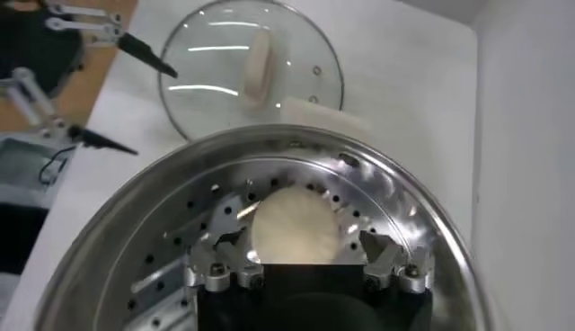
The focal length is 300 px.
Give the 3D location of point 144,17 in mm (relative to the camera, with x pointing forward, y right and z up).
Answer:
(452, -227, 231)

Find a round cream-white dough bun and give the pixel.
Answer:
[296, 225]

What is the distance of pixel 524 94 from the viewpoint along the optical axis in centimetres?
44.3

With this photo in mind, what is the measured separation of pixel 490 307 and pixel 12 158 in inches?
44.79

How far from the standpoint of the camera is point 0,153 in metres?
0.83

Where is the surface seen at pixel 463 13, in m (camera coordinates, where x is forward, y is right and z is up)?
(0.619, 0.366, 0.326)

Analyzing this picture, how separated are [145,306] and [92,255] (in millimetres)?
70

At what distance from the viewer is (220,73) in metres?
0.45

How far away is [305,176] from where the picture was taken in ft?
0.89

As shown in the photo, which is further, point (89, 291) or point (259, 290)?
point (89, 291)

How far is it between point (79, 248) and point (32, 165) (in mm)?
911

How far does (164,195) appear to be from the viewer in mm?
232

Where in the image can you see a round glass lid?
[216, 82]

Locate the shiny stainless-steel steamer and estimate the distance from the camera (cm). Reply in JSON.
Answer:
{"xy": [135, 216], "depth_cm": 22.7}

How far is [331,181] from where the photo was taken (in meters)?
0.27

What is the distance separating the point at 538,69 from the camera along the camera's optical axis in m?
0.43

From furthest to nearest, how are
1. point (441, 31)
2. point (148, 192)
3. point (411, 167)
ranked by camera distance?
point (441, 31)
point (411, 167)
point (148, 192)

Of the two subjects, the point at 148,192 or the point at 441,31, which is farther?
the point at 441,31

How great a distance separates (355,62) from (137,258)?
43.4cm

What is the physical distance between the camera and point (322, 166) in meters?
0.27
